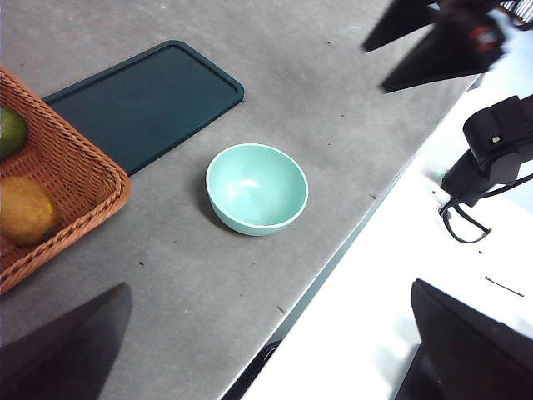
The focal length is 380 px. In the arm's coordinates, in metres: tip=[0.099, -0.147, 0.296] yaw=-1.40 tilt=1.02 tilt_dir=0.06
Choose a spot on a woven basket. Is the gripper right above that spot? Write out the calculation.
Woven basket: at (87, 187)
Going straight down, the gripper lands: below the picture
Error right in the picture ≈ -0.165 m
Error up in the picture ≈ 0.213 m
Picture right, in the arm's axes = (cos(yaw), sin(yaw)) = (cos(-1.40), sin(-1.40)) = (0.170, -0.985)
Picture up, in the arm's axes = (-sin(yaw), cos(yaw)) = (0.985, 0.170)
Move = error right × picture right + error up × picture up = -0.165 × (0.170, -0.985) + 0.213 × (0.985, 0.170) = (0.182, 0.199) m
Goal = tip + move = (0.099, -0.147) + (0.182, 0.199) = (0.281, 0.052) m
Length of the move = √(0.182² + 0.199²) = 0.270 m
Lined up (within 0.02 m)? 0.270 ≥ 0.02, so no
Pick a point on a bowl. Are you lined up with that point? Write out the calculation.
Bowl: at (258, 191)
Going straight down, the gripper lands: below the picture
Error right in the picture ≈ 0.026 m
Error up in the picture ≈ 0.255 m
Picture right, in the arm's axes = (cos(yaw), sin(yaw)) = (cos(-1.40), sin(-1.40)) = (0.170, -0.985)
Picture up, in the arm's axes = (-sin(yaw), cos(yaw)) = (0.985, 0.170)
Move = error right × picture right + error up × picture up = 0.026 × (0.170, -0.985) + 0.255 × (0.985, 0.170) = (0.256, 0.018) m
Goal = tip + move = (0.099, -0.147) + (0.256, 0.018) = (0.355, -0.129) m
Length of the move = √(0.256² + 0.018²) = 0.257 m
Lined up (within 0.02 m)? 0.257 ≥ 0.02, so no
